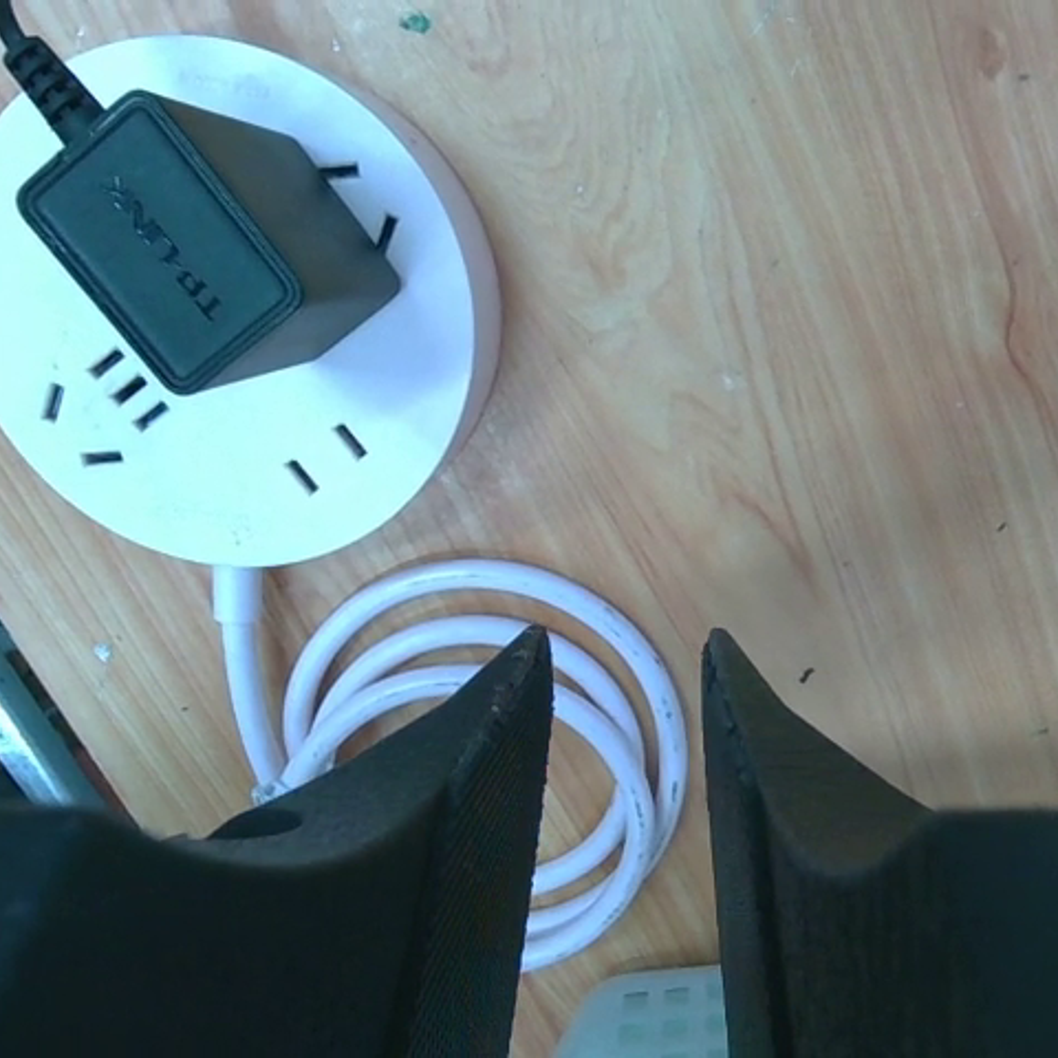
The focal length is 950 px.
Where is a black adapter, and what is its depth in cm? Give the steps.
Pixel: (188, 214)
Edges: (68, 273), (224, 117)
Apparent size = sqrt((224 - 68)^2 + (273 - 117)^2) = 221 px
Actual size ≈ 3.2 cm
Depth = focal length * actual size / apparent size = 950 * 3.2 / 221 = 13.8 cm
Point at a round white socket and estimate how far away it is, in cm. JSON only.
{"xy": [254, 472], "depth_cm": 18.9}
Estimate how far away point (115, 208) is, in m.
0.13
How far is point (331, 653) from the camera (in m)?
0.23
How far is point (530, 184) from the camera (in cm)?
20.1
